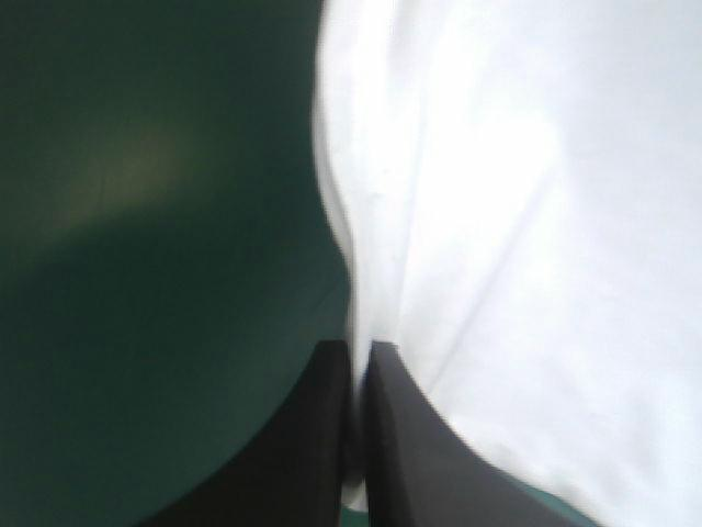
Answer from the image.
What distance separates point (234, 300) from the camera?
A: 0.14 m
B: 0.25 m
B

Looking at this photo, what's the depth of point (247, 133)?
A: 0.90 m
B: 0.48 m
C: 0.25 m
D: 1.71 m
C

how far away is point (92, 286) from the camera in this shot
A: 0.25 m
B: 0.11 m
A

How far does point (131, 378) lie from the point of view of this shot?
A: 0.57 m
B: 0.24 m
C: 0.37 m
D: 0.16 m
B

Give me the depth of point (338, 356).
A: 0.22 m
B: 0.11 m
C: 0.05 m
B

